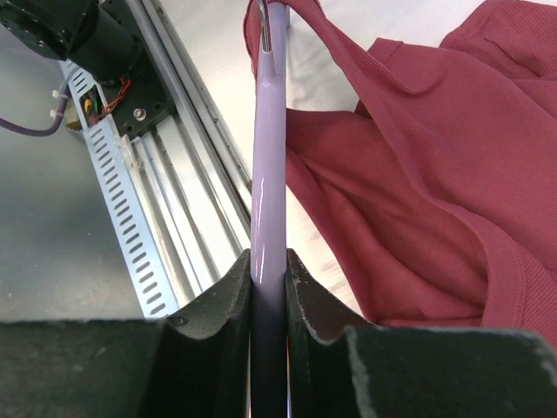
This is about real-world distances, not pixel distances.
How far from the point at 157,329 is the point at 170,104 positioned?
35.4 cm

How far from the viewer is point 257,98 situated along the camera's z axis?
5.23 inches

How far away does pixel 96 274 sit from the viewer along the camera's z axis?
349 mm

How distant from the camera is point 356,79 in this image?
21.1 centimetres

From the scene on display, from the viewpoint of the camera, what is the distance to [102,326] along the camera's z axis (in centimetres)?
3.4

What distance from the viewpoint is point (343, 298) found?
0.26 metres

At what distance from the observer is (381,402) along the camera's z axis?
29 millimetres

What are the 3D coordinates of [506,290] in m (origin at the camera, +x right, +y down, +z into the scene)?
(0.121, 0.042, 0.178)

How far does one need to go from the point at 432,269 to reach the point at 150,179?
0.899ft

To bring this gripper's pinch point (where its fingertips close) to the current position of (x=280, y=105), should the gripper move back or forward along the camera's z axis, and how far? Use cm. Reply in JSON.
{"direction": "back", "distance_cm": 1.9}

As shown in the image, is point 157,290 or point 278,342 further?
point 157,290

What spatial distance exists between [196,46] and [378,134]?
237 millimetres

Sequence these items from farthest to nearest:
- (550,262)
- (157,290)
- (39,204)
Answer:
(39,204)
(157,290)
(550,262)

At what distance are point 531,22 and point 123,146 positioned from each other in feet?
1.22

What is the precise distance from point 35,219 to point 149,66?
0.23 meters

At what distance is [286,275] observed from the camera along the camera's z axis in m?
0.11

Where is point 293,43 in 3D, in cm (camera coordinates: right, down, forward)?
(1.5, -16.1, 32.4)

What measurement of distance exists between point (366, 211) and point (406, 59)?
0.387ft

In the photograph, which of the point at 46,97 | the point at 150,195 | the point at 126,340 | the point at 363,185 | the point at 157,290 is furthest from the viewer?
the point at 46,97

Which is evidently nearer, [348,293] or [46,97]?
[348,293]

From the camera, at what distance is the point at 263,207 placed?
0.380 ft

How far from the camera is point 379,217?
0.811ft

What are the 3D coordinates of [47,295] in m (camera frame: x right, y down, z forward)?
(-0.252, 0.091, 0.367)

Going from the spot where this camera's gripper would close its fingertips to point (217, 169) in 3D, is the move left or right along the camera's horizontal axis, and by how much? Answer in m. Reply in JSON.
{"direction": "left", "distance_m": 0.055}

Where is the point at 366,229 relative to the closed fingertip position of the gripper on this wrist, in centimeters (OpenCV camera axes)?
(6.7, -0.8, 9.4)

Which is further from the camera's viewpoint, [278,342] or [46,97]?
[46,97]

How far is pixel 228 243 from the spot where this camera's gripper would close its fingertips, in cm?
16.3
